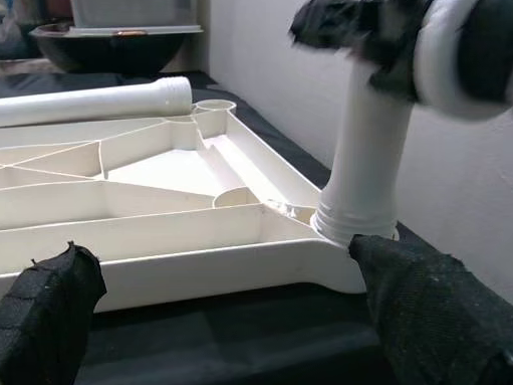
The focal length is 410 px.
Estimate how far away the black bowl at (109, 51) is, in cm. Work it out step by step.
Actual span: about 29.7 cm
Edge pixels: (38, 46), (172, 56)
Apparent span = sqrt((172 - 38)^2 + (56 - 46)^2) = 134 px
Distance from the camera = focal length * actual span / apparent span = 410 * 29.7 / 134 = 90.9 cm
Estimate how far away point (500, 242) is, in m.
0.30
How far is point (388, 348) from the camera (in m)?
0.09
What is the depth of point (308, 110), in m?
0.53
